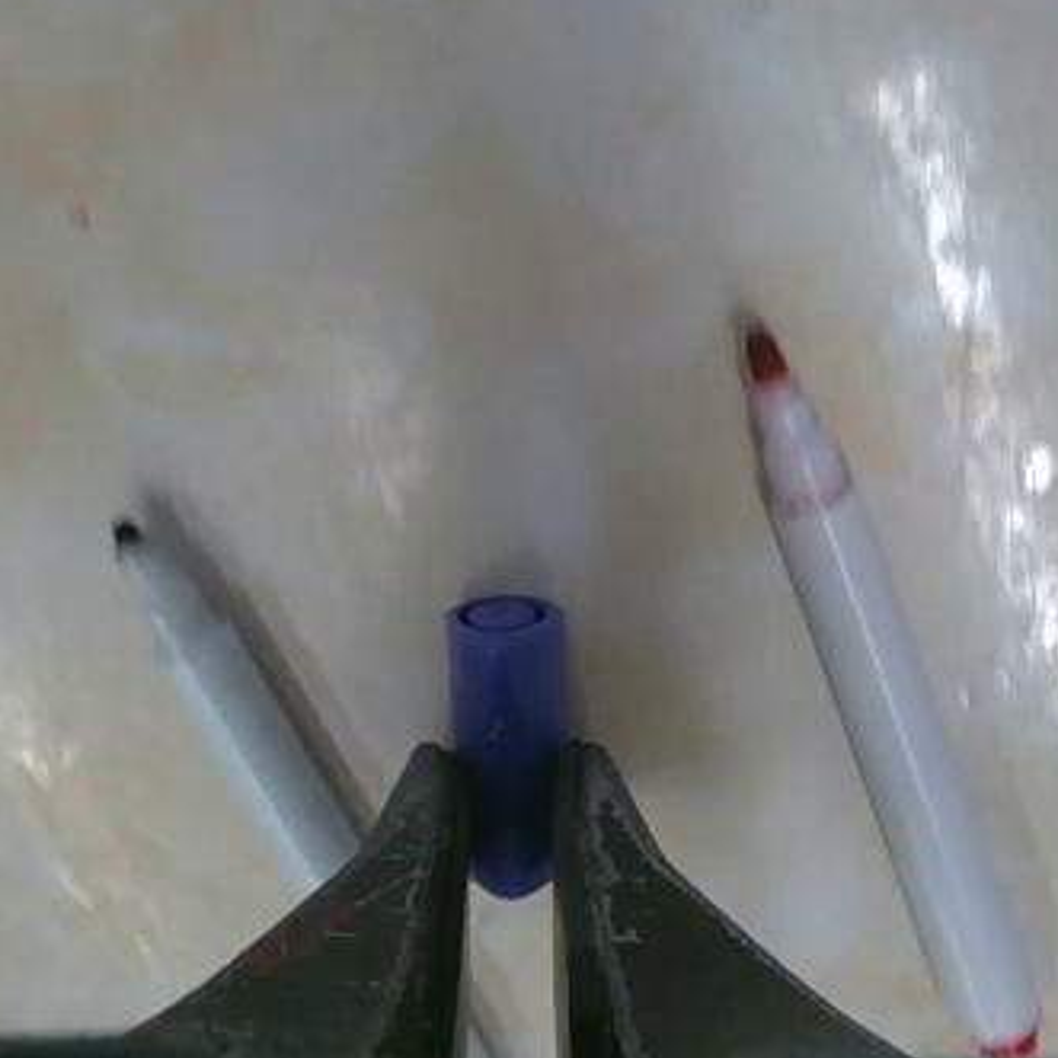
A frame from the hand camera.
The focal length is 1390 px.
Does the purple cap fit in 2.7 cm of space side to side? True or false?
true
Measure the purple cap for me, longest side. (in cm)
3.3 cm
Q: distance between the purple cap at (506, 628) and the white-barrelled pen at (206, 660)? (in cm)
3.2 cm
